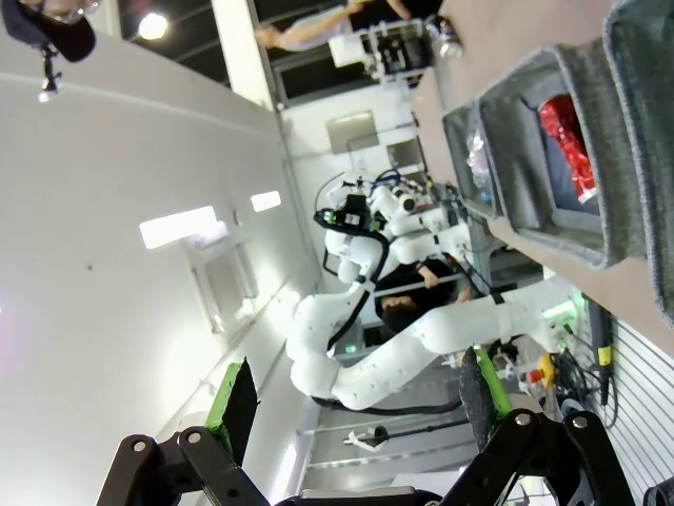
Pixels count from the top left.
How much is the distance from the red can at <569, 148> to the spot at <5, 212>? No need to be exact.
7 feet.
How far does the camera sit from the red can at <569, 148>? No need to be exact.
1 foot.
From the camera's point of view, is the spot at <118, 344> more than 4 feet away? (Y/N)
Y.
the camera and the spot at <5, 212> less than 2 feet apart? (Y/N)
N.
please estimate depth for the spot at <428, 91>
No need to be exact.
6 feet.
Can you tell how far the spot at <41, 442> is from the camera? No need to be exact.
4 feet.
How far is the spot at <251, 260> from where the picture was taken? No need to be exact.
13 feet.
Please identify which of the spot at <241, 147> and the spot at <215, 233> is nearest the camera.
The spot at <215, 233>.
